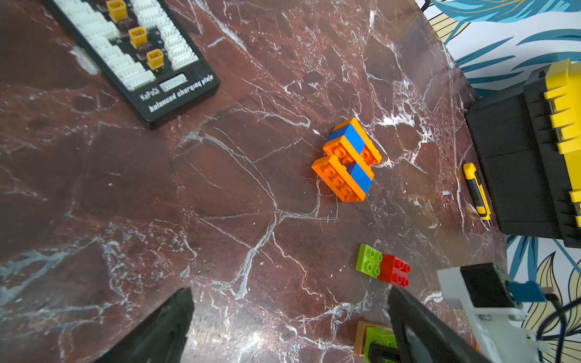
The small lime-green brick near [370, 257] is positioned to the gripper's right.
The gripper is lined up with the orange-and-blue lego assembly near [349, 149] once it moves 7 centimeters to the right and 1 centimeter up.
The fingertips would draw level with the small lime-green brick near [370, 257] after a forward move of 13 centimeters.
